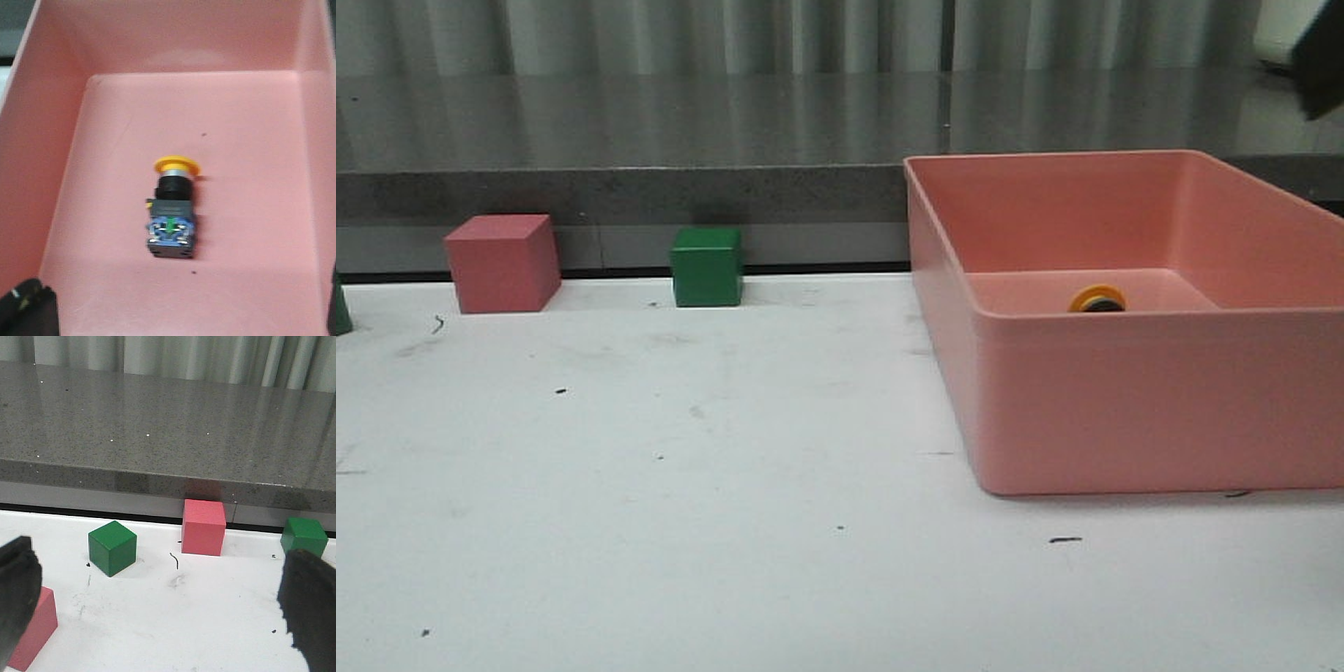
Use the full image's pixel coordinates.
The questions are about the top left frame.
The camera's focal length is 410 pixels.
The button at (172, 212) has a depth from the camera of 320 millimetres.
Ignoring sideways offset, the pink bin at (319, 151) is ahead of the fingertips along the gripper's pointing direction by 209 millimetres.
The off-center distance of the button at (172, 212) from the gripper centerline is 12 millimetres left.
